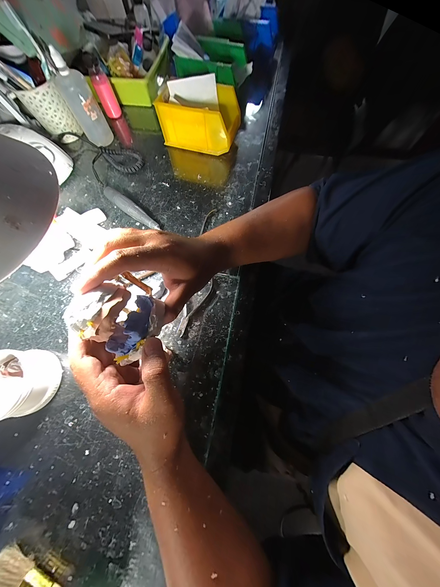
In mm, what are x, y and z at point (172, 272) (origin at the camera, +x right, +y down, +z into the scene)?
(-54, -23, 220)

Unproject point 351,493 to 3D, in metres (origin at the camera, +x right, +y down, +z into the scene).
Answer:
(0.120, 0.182, 0.177)

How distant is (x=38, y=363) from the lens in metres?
0.300

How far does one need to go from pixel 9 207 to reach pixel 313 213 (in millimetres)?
369

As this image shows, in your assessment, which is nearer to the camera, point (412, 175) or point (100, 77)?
point (412, 175)

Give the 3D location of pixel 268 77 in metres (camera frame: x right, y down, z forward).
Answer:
(0.147, -0.655, 0.591)

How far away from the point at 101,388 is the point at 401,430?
0.276m

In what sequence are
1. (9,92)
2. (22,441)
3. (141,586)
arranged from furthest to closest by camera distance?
(9,92)
(22,441)
(141,586)

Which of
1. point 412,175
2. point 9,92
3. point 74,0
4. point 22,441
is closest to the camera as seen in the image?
point 412,175

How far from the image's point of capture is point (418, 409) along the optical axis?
6.46 inches

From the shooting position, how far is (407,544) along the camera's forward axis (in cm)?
14.0

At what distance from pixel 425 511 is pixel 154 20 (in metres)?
1.049

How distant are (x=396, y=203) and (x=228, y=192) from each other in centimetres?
30.7

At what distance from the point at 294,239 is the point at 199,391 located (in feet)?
0.965

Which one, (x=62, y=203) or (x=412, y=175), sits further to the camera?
(x=62, y=203)

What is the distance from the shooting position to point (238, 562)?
0.198 m

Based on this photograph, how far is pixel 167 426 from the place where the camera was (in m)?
0.192

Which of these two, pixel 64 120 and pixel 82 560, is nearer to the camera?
pixel 82 560

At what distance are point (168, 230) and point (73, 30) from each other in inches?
20.56

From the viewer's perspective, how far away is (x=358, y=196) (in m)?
0.275

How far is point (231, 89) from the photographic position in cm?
42.0

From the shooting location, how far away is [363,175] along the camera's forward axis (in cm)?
30.2

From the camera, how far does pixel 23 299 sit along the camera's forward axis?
14.54 inches
